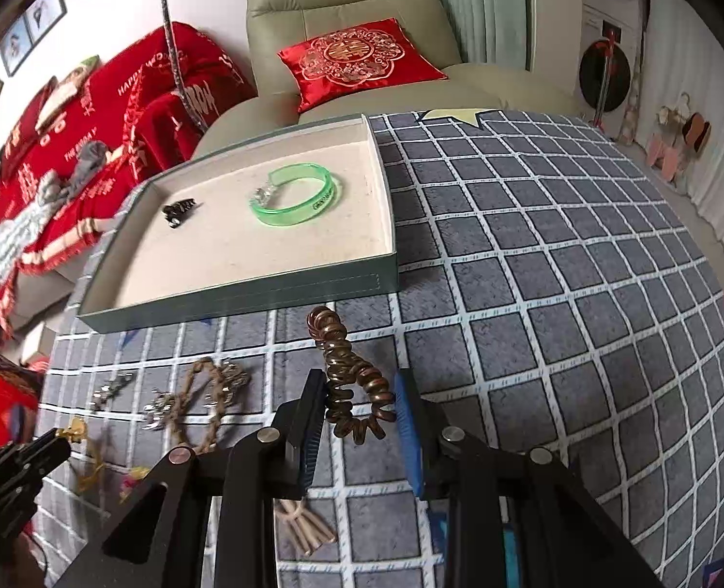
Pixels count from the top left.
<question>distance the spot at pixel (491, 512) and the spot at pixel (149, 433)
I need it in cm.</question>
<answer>Looks like 21 cm.</answer>
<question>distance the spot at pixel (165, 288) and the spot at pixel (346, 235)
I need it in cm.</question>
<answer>Looks like 16 cm.</answer>
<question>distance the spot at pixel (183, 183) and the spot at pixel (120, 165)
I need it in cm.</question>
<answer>Looks like 84 cm.</answer>
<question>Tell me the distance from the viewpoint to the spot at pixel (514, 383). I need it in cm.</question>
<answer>I'd estimate 14 cm.</answer>
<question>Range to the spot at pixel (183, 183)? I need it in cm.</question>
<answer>Somewhere near 31 cm.</answer>
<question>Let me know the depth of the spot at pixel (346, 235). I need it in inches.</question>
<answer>Somewhere near 8 in.</answer>
